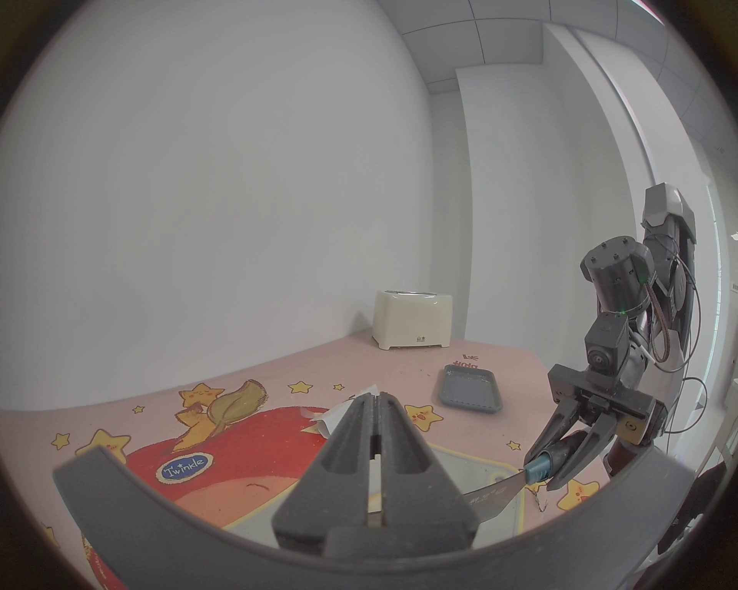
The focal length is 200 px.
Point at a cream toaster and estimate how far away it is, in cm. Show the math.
Pixel: (408, 318)
Opposite edges: (411, 346), (413, 292)
Span in pixels = √((413 − 411)² + (346 − 292)²) = 54 px
Actual span ≈ 15.2 cm
Depth = focal length × actual span ÷ span in pixels = 200 × 15.2 ÷ 54 = 56.3 cm
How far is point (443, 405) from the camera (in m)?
0.288
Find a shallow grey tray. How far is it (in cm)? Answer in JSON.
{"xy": [467, 388], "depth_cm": 33.6}
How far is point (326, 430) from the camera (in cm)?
21.2
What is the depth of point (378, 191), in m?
0.734
